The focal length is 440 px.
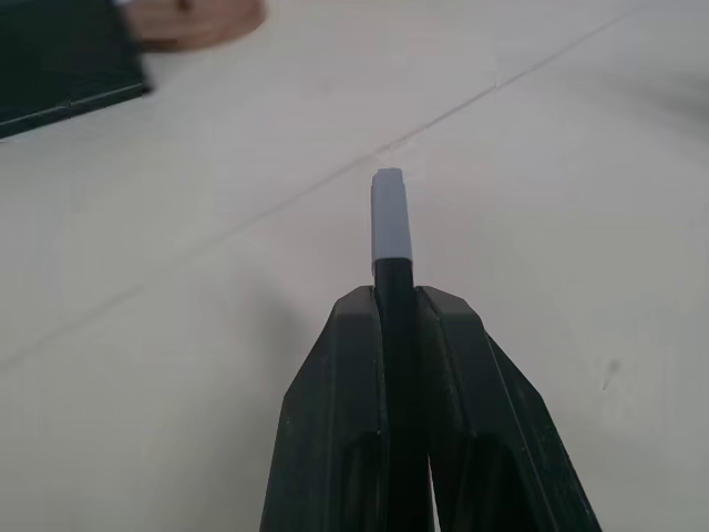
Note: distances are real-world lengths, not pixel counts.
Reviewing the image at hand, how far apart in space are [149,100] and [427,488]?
1.013 ft

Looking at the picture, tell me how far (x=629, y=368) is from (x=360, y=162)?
155mm

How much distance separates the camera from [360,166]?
0.232 metres

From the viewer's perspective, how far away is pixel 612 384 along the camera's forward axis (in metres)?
0.150

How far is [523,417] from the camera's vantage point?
6.1cm

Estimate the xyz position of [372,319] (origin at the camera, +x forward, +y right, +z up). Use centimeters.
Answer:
(7.8, 0.3, -0.9)

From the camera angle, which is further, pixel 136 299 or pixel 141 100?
pixel 141 100

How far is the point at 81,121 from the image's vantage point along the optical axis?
27.9 cm

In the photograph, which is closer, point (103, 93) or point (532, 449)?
point (532, 449)

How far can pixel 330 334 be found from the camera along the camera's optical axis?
7.5cm

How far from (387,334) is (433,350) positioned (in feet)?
0.038

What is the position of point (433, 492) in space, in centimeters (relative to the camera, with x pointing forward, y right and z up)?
(7.0, 1.3, -3.7)

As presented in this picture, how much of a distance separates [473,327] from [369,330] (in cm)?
1.7

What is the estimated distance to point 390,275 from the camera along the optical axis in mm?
90

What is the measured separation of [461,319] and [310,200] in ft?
0.488

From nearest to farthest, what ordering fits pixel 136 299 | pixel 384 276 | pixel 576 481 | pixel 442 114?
pixel 576 481 < pixel 384 276 < pixel 136 299 < pixel 442 114

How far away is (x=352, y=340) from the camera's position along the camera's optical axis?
0.235ft

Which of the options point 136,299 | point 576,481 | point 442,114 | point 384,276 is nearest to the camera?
point 576,481

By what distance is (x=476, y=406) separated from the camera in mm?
61

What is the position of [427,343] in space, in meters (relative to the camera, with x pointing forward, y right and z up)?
(0.076, 0.013, -0.013)

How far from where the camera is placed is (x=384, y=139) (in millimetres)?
252

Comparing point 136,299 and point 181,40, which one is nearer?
point 136,299
